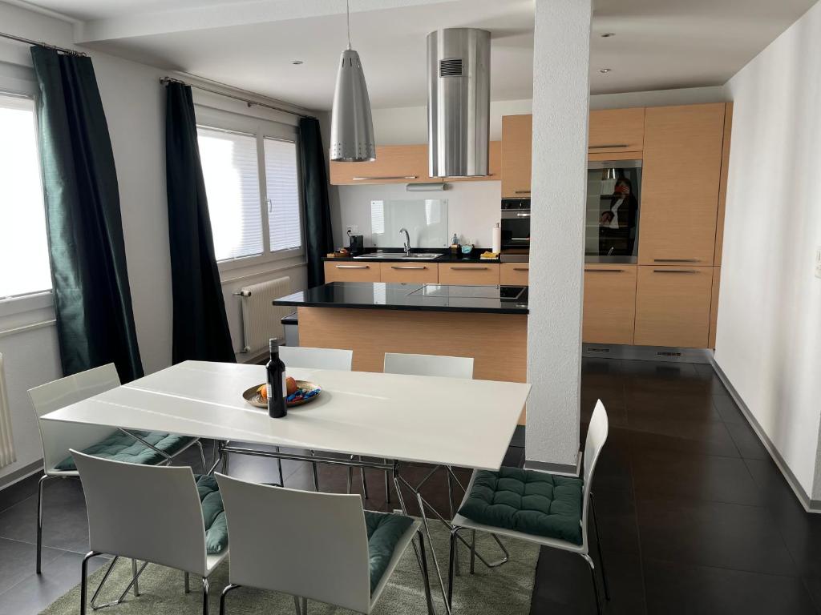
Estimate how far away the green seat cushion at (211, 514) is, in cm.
218.6
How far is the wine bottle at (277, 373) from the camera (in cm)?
230.5
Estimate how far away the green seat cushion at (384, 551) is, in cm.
201.0
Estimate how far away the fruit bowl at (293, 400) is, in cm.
251.8
